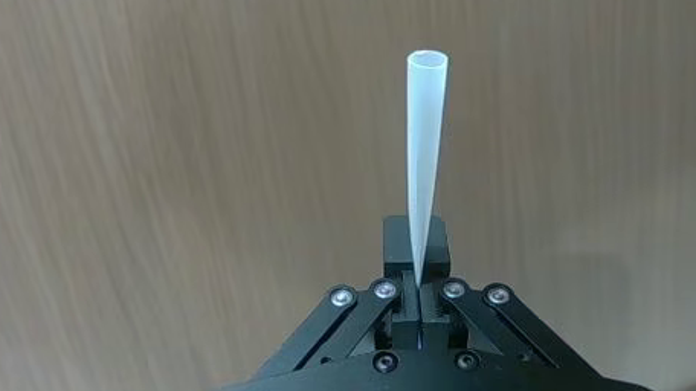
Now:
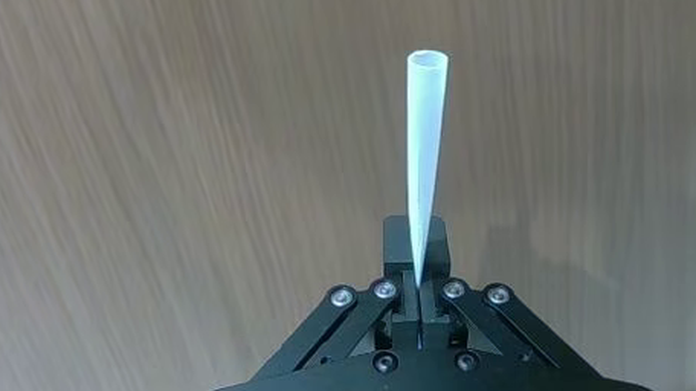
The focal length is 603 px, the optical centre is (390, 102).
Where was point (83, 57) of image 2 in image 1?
[98, 191]
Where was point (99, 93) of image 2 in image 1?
[109, 217]
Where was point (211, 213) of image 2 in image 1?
[190, 303]
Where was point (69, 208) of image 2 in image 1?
[78, 306]
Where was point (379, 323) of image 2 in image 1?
on the gripper
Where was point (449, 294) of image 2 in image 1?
on the gripper
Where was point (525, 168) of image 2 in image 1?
hidden
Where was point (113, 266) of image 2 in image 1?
[110, 350]
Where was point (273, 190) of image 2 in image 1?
[239, 283]
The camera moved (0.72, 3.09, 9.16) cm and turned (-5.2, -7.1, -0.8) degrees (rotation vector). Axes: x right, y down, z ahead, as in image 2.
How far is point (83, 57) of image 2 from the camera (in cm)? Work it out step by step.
In image 1: (98, 191)
Lens distortion: small
Without the rotation = (98, 191) rotated by (5.2, 7.1, 0.8) degrees = (187, 129)
Parallax in x = 187 - 83 = 104 px
Pixels from centre = 187 - 390 = -203 px
Depth = (focal length * move right - pixels from centre * move ahead) / parallax = (603 * 0.72 - (-203) * 9.16) / 104 = (434.16 - (-1859.48)) / 104 = 2293.64 / 104 = 22.1 cm
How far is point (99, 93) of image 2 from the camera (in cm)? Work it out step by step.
In image 1: (109, 217)
Lens distortion: small
Without the rotation = (109, 217) rotated by (5.2, 7.1, 0.8) degrees = (197, 154)
Parallax in x = 197 - 99 = 98 px
Pixels from centre = 197 - 390 = -193 px
Depth = (focal length * move right - pixels from centre * move ahead) / parallax = (603 * 0.72 - (-193) * 9.16) / 98 = (434.16 - (-1767.88)) / 98 = 2202.04 / 98 = 22.5 cm
